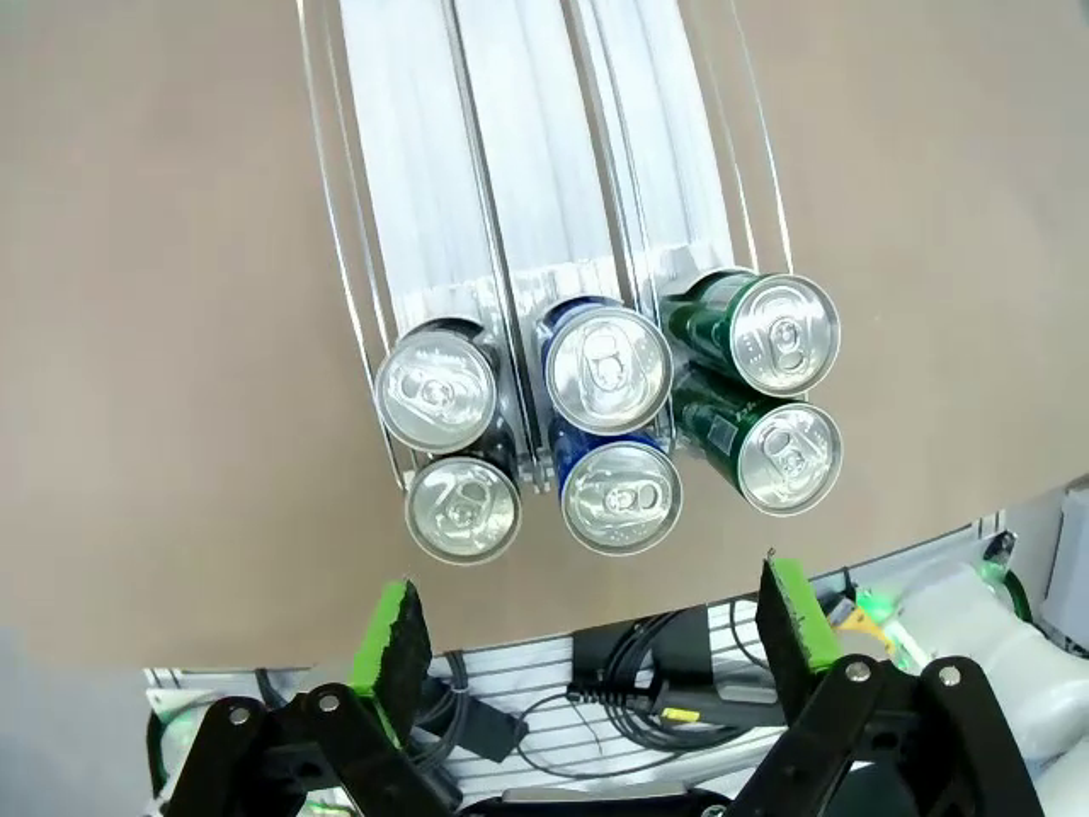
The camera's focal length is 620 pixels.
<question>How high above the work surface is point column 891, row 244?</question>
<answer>Approximately 0 mm.</answer>
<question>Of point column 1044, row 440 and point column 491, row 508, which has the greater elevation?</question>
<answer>Point column 491, row 508.</answer>
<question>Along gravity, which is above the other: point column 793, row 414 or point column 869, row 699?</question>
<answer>Point column 869, row 699.</answer>
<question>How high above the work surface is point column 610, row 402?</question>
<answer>Approximately 143 mm.</answer>
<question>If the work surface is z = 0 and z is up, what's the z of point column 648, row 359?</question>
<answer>Approximately 142 mm.</answer>
